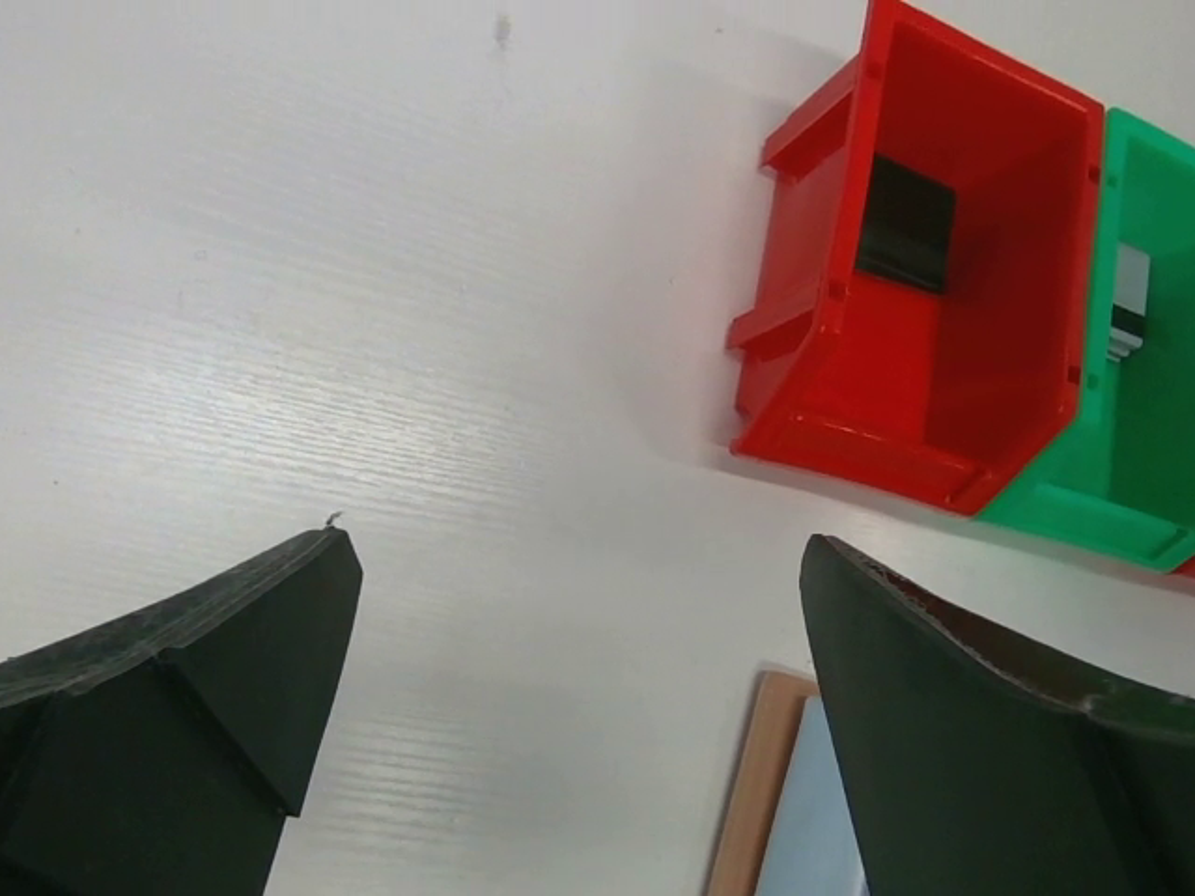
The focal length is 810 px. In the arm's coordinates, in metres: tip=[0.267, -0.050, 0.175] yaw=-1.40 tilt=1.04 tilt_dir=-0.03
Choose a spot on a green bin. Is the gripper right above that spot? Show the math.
Green bin: pixel (1164, 462)
Where the gripper would land: (452, 551)
Gap right in the picture ≈ 0.344 m
Gap up in the picture ≈ 0.045 m
Picture right, in the arm's axes = (cos(yaw), sin(yaw)) = (cos(-1.40), sin(-1.40)) = (0.170, -0.985)
Picture up, in the arm's axes = (-sin(yaw), cos(yaw)) = (0.985, 0.170)
Move = gap right · picture right + gap up · picture up = 0.344 · (0.170, -0.985) + 0.045 · (0.985, 0.170) = (0.103, -0.331) m
New position = tip + move = (0.267, -0.050) + (0.103, -0.331) = (0.370, -0.381) m
Length of the move = √(0.103² + (-0.331)²) = 0.347 m
Lined up (within 0.02 m)? 0.347 ≥ 0.02, so no
